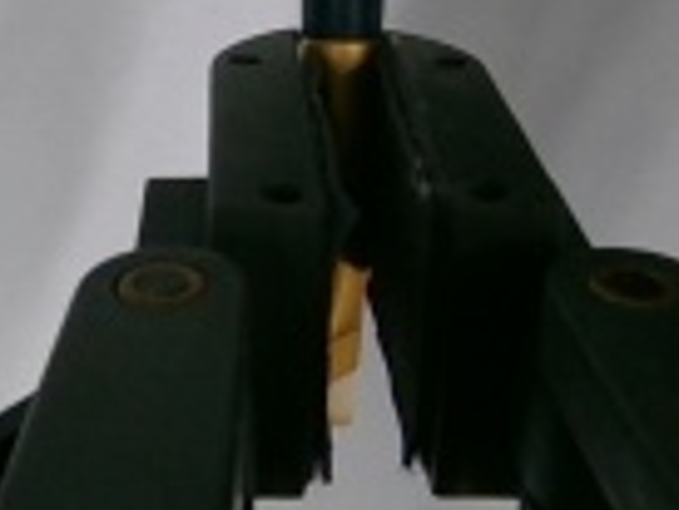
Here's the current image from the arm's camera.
(1) Does the gap between the lens and the spot at pixel (12, 12) exceed 90 millimetres? Reply YES or NO.
Solution: YES
(2) Can you tell me whether the spot at pixel (260, 200) or the spot at pixel (185, 66) is closer to the camera? Answer in a sentence.
Solution: Out of the spot at pixel (260, 200) and the spot at pixel (185, 66), closest to the camera is the spot at pixel (260, 200).
(3) depth of the spot at pixel (438, 111)
Answer in a sentence.
Solution: From where the picture was taken, the spot at pixel (438, 111) is about 87 millimetres away.
